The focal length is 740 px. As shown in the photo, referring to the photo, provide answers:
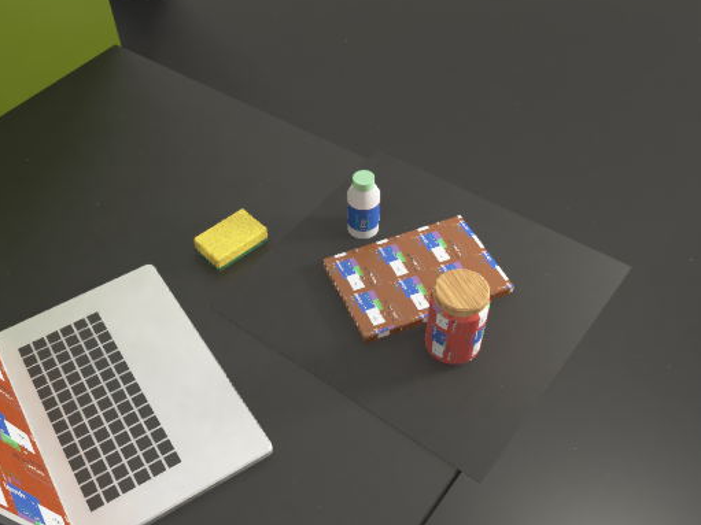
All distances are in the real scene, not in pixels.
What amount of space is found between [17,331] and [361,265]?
47.1 cm

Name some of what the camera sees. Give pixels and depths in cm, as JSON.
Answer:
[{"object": "jar", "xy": [457, 315], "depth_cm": 85.6}, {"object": "bottle", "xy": [362, 206], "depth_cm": 102.8}, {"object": "sponge", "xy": [231, 240], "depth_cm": 104.1}, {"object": "laptop", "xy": [74, 409], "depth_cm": 87.1}]

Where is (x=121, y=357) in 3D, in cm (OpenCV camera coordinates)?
(-29.3, 12.1, 92.3)

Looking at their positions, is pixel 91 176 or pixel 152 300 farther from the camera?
pixel 91 176

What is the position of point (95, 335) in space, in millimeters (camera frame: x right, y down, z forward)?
(-335, 95, 947)

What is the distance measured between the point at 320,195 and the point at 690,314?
1.236 meters

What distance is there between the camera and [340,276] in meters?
1.010

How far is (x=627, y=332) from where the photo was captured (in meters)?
1.901

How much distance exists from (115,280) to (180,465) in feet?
1.012

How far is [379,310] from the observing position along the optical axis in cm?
97.0

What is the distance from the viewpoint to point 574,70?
265.7 centimetres

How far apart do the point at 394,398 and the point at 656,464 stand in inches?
40.27

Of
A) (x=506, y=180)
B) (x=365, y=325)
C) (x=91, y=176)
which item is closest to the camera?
(x=365, y=325)

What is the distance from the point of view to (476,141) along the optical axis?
7.891ft

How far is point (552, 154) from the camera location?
236.1cm

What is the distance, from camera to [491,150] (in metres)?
2.377

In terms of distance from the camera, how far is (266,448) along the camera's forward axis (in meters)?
0.839

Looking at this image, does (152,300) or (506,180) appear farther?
(506,180)
